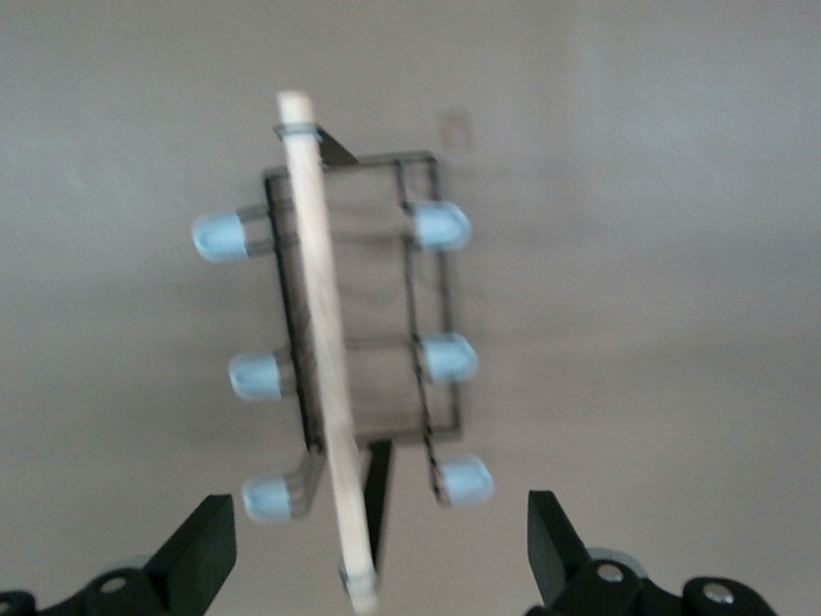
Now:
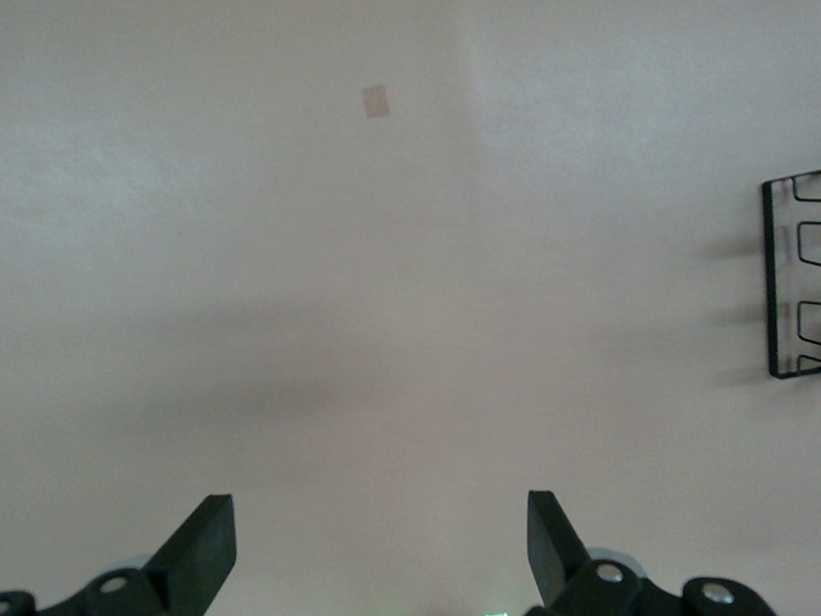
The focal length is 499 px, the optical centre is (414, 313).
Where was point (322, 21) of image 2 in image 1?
[392, 16]
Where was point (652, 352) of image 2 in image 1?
[788, 479]
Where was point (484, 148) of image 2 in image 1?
[596, 203]
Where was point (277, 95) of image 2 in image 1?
[322, 113]
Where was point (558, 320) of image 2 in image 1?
[669, 431]
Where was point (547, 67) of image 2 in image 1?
[693, 100]
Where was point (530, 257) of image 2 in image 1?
[642, 349]
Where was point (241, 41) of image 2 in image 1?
[278, 37]
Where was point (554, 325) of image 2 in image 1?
[664, 437]
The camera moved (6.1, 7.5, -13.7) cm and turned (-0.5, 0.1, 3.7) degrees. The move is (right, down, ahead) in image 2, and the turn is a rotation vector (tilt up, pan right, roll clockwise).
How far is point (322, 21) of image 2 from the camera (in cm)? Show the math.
Match in image 1: (392, 16)
Lens distortion: small
Without the rotation = (392, 16) rotated by (0.5, -0.1, -3.7) degrees = (372, 12)
Disparity in x = 372 - 322 = 50 px
Pixels from centre = 372 - 414 = -42 px
Depth = (focal length × move right - pixels from centre × move ahead) / disparity = (499 × 6.1 - (-42) × (-13.7)) / 50 = (3043.9 - 575.4) / 50 = 2468.5 / 50 = 49.4 cm
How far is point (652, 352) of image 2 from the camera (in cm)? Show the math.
Match in image 1: (788, 479)
Lens distortion: small
Without the rotation = (788, 479) rotated by (0.5, -0.1, -3.7) degrees = (795, 450)
Disparity in x = 795 - 652 = 143 px
Pixels from centre = 795 - 414 = 381 px
Depth = (focal length × move right - pixels from centre × move ahead) / disparity = (499 × 6.1 - 381 × (-13.7)) / 143 = (3043.9 - (-5219.7)) / 143 = 8263.6 / 143 = 57.8 cm
